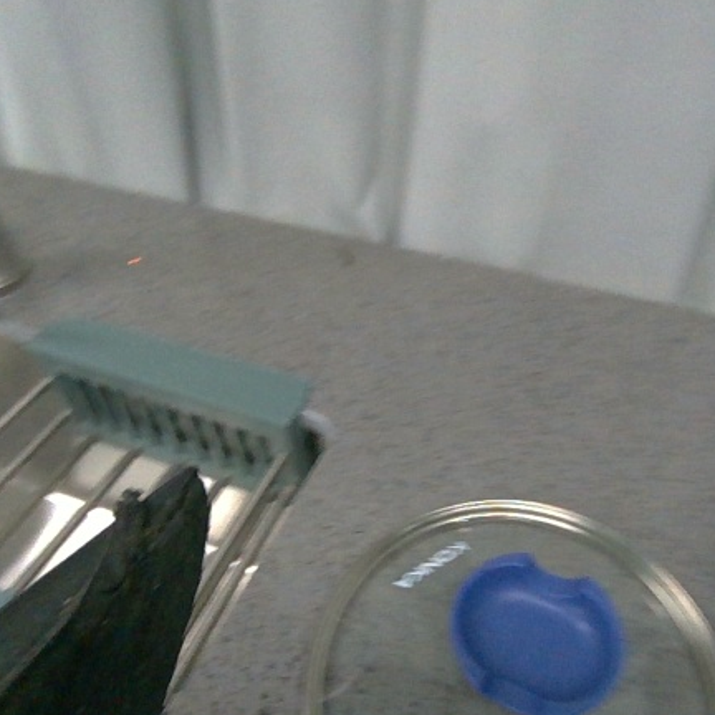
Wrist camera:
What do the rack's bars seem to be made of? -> They seem to be made of shiny metal.
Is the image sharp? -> No, it is somewhat blurry and grainy.
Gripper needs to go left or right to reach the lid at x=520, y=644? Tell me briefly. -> The lid at x=520, y=644? right.
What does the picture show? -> A glass lid with a blue piece at its centre and a green-edged metal rack sit on a grey surface in front of a pale curtain, with a dark gripper finger at the lower left.
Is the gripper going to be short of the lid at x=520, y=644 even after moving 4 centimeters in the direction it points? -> yes
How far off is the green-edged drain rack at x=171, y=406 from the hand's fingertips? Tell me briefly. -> 33.3 centimeters.
